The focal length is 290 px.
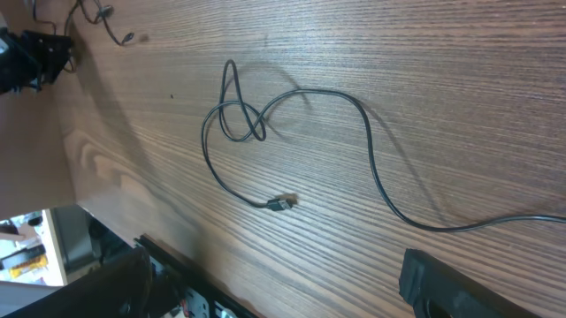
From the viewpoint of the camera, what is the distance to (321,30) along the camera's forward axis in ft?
0.80

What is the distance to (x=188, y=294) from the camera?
45.1 centimetres

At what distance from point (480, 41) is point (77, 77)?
709 mm

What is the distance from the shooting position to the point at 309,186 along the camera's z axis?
29.0 cm

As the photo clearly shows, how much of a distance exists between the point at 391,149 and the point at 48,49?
63.8 cm

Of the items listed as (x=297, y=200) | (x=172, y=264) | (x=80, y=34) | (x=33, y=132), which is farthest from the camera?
(x=33, y=132)

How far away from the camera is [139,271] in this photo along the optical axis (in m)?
0.09

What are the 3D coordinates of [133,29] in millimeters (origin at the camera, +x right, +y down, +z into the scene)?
(-219, -194, 426)

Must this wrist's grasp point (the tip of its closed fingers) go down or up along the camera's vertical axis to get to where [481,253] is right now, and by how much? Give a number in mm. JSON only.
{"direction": "down", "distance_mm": 35}

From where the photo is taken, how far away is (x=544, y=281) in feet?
0.62

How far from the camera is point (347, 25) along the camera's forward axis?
0.23 m

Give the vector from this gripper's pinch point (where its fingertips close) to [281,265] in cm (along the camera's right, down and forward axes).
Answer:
(0.2, 9.4, 24.9)

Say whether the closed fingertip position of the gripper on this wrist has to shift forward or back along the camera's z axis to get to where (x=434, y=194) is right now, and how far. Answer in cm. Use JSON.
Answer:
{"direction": "forward", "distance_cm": 12.4}

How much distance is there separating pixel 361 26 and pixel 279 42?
0.08 meters

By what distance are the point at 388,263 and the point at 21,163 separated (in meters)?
0.88

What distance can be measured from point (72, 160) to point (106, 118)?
0.30 metres

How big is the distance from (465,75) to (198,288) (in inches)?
17.38

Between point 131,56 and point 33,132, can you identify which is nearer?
point 131,56

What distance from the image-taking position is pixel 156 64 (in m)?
0.41

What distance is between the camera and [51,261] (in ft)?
5.87

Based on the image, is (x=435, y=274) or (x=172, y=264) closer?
(x=435, y=274)

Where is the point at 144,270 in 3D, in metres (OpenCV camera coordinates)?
(-0.043, 0.036, 0.090)

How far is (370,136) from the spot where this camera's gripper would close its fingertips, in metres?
0.17

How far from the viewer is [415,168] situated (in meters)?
0.22

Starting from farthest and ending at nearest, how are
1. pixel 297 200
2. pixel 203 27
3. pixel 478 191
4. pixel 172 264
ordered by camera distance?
1. pixel 172 264
2. pixel 203 27
3. pixel 297 200
4. pixel 478 191

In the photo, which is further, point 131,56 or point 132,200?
point 132,200

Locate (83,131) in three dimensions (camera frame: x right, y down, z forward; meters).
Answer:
(-0.455, -0.063, 0.658)
